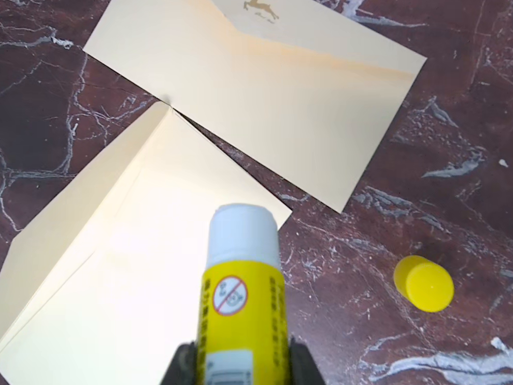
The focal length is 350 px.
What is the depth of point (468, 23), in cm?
22.7
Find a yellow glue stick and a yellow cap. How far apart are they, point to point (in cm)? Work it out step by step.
Yellow glue stick: pixel (243, 287), depth ≈ 9.1 cm
Yellow cap: pixel (423, 285), depth ≈ 19.5 cm
Difference in the image plane ≈ 10.7 cm
Depth difference = 19.5 - 9.1 = 10.4 cm
Total distance = √(difference in the image plane² + depth difference²) = √(10.7² + 10.4²) = 14.9 cm
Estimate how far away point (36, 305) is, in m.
0.257
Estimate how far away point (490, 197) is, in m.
0.216
